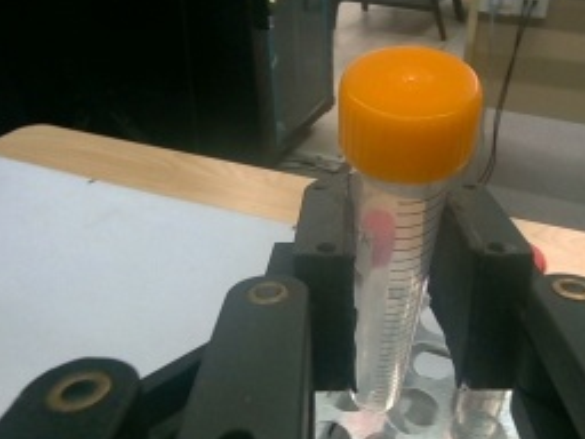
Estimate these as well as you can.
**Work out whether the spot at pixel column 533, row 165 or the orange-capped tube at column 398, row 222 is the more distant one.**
spot at pixel column 533, row 165

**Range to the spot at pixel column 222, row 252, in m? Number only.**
0.370

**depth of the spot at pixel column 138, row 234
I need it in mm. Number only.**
395

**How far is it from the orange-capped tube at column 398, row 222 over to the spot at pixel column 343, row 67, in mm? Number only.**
2763

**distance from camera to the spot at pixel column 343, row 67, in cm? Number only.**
269.5

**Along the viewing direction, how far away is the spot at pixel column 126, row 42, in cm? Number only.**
141.4

